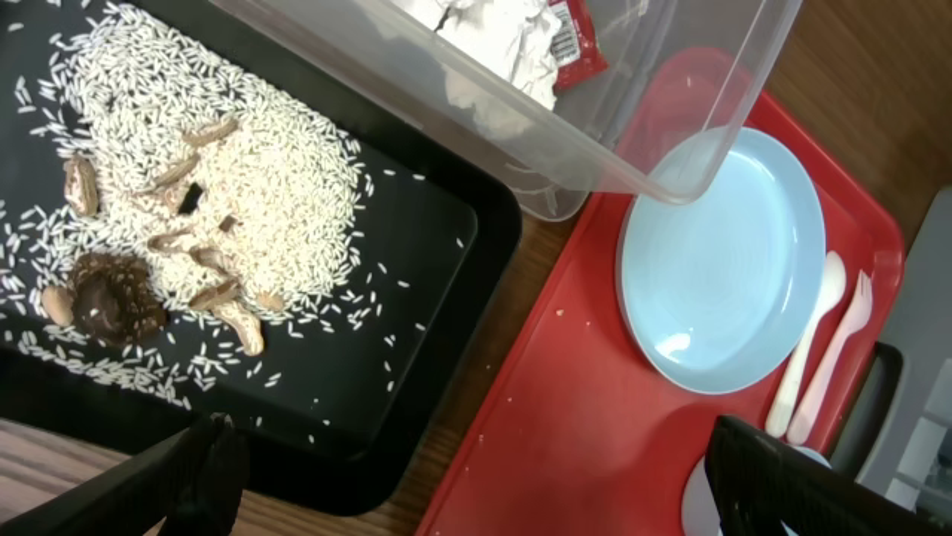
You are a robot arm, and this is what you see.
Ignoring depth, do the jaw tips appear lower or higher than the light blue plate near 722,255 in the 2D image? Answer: lower
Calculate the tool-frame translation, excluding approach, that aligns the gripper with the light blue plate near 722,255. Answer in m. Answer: right: 0.179 meters and down: 0.073 meters
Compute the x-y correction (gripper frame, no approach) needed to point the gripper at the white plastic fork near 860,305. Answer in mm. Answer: right: 321 millimeters and down: 131 millimeters
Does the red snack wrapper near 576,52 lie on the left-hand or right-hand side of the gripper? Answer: right
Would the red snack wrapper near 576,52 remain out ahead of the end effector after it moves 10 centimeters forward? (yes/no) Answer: yes
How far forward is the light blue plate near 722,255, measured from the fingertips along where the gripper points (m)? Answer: 0.251 meters
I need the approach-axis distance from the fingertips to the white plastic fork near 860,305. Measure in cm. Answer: 27.6 centimeters
